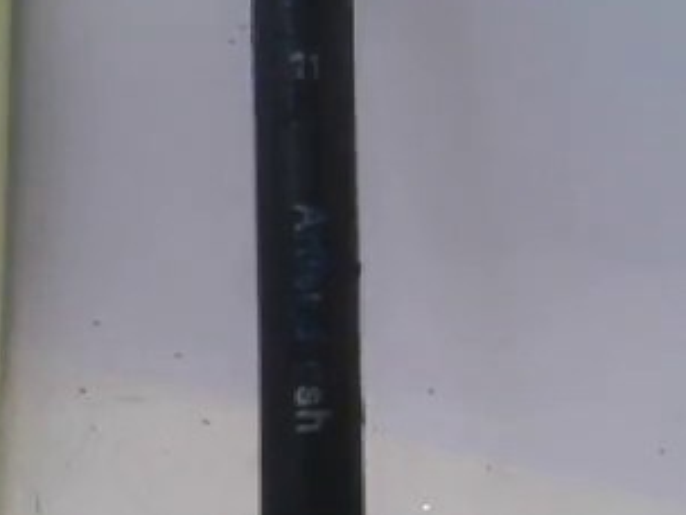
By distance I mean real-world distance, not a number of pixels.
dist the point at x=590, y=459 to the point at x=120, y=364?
About 8.2 centimeters apart.
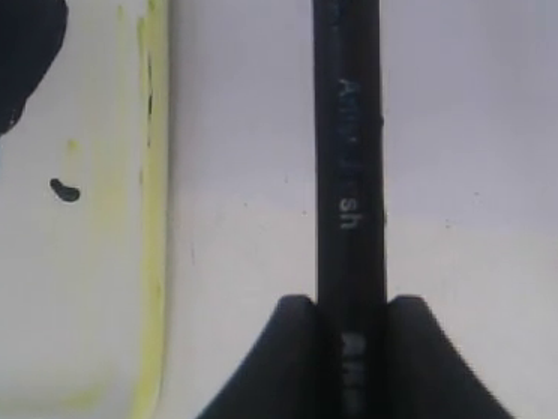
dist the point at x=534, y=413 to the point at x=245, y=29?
About 14.6 centimeters apart.
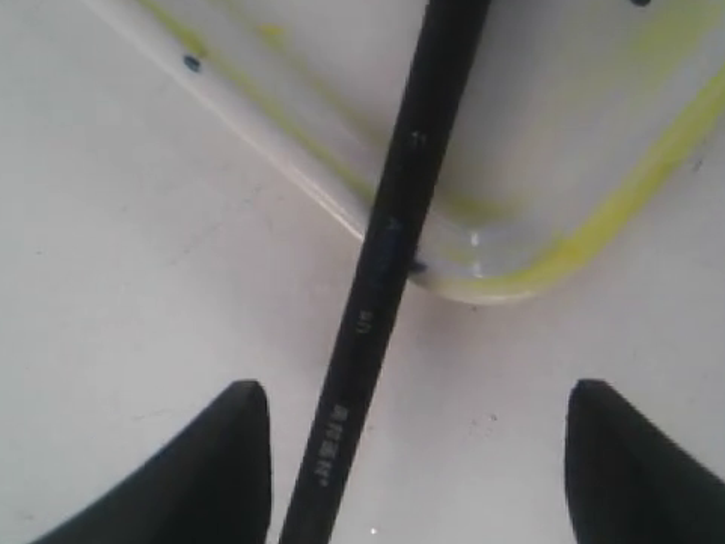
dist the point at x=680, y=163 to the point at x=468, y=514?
About 9.8 centimeters apart.
